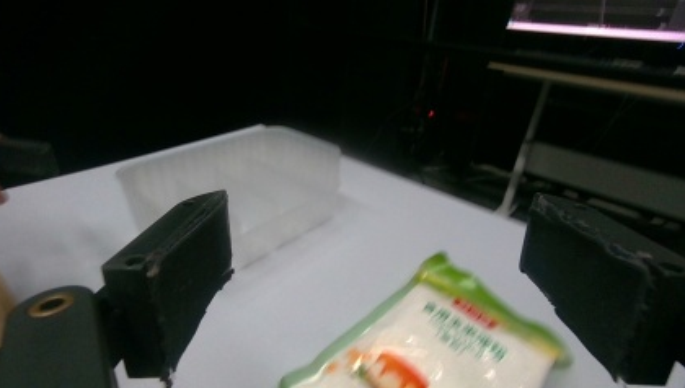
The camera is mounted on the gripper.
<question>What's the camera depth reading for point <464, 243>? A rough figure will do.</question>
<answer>0.5 metres</answer>
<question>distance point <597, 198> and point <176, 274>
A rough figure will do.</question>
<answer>2.0 metres</answer>
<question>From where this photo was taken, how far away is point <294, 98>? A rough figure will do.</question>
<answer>1.6 metres</answer>
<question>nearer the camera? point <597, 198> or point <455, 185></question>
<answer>point <597, 198></answer>
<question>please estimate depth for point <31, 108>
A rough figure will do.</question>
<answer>0.9 metres</answer>
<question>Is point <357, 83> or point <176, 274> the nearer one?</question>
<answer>point <176, 274></answer>
